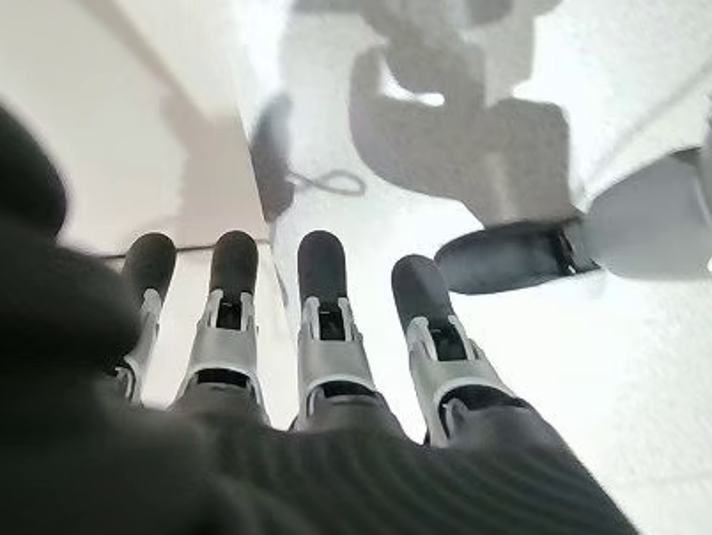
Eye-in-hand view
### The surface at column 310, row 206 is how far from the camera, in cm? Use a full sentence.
The surface at column 310, row 206 is at a depth of 56.5 centimetres.

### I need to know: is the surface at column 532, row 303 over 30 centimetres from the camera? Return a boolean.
true

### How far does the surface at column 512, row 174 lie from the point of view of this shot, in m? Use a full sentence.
In camera coordinates, the surface at column 512, row 174 has a depth of 0.557 metres.

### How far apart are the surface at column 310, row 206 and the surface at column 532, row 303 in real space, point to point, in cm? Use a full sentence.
The direct distance between the surface at column 310, row 206 and the surface at column 532, row 303 works out to 23.3 centimetres.

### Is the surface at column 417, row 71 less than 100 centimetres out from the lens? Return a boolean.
true

